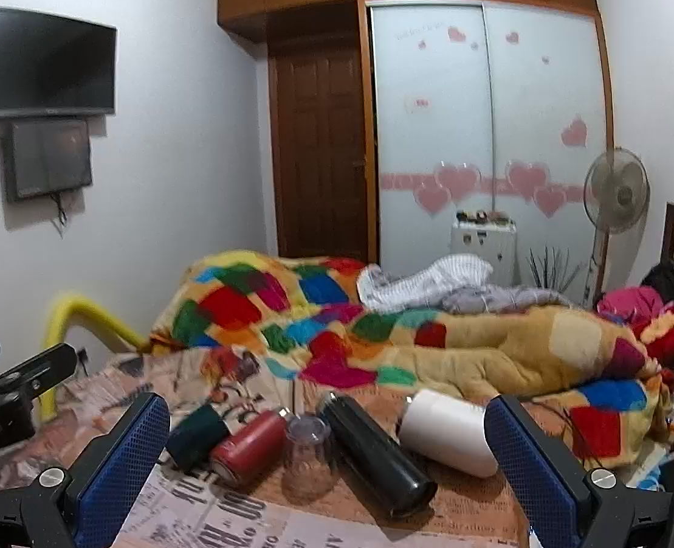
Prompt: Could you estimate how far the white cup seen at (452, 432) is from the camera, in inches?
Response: about 15.6 in

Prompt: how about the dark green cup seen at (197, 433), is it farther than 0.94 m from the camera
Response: nope

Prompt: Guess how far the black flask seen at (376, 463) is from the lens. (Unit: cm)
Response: about 37.7 cm

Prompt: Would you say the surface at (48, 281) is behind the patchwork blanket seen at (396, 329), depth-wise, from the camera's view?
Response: yep

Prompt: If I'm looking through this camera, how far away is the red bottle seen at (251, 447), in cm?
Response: about 41.4 cm

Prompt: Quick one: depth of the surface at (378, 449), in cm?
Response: about 39.3 cm

